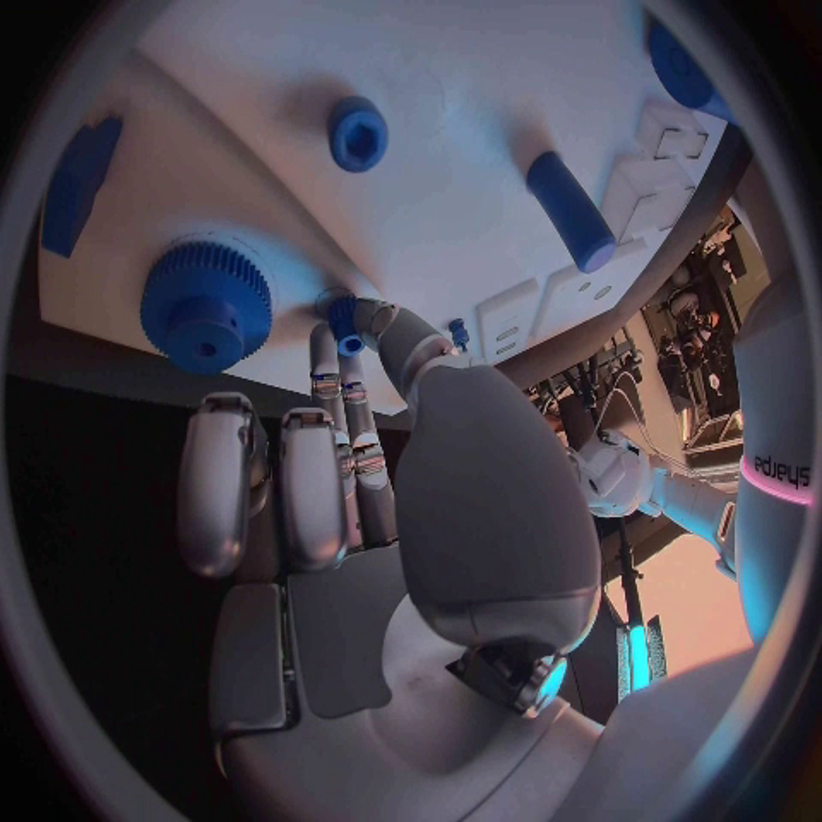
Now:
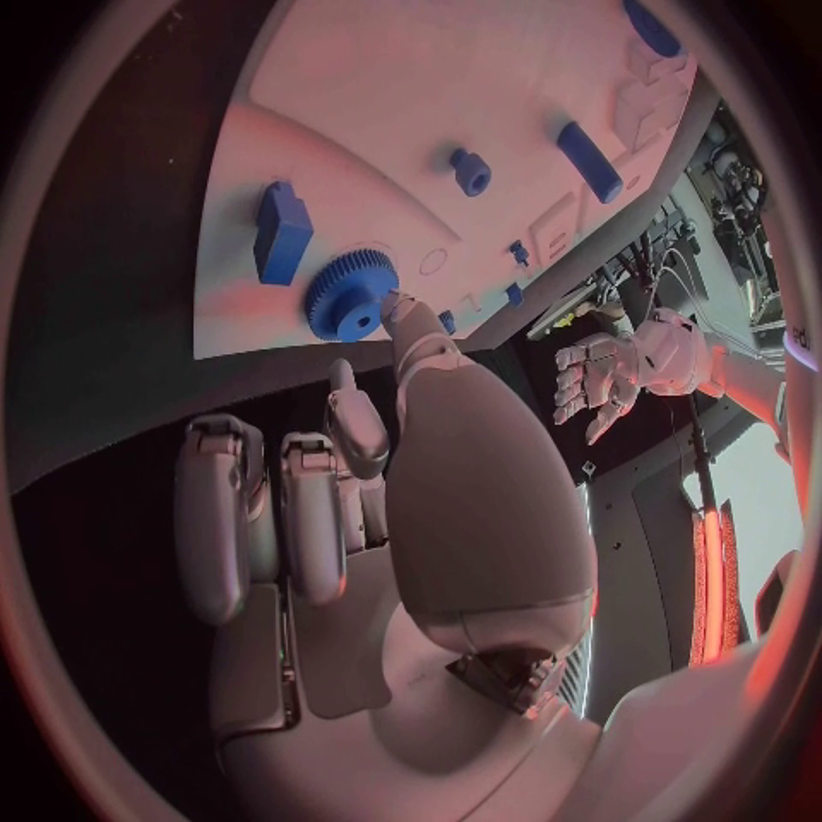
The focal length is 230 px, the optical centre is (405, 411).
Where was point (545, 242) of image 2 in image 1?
[492, 331]
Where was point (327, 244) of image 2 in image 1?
[169, 217]
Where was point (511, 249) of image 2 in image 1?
[450, 326]
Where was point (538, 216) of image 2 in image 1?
[489, 295]
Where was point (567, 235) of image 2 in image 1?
[519, 332]
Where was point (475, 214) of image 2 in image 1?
[388, 243]
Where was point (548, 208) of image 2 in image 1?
[503, 289]
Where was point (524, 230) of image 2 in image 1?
[470, 308]
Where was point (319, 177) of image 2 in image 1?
[154, 113]
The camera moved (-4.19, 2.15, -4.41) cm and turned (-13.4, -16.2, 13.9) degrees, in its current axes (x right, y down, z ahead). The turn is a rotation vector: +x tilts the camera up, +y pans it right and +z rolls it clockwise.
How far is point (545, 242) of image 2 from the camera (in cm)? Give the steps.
In image 1: (492, 331)
Lens distortion: too large to triangulate
Depth ≈ 19.5 cm
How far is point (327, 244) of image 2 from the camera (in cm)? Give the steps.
In image 1: (169, 217)
Lens distortion: too large to triangulate
Depth ≈ 9.8 cm
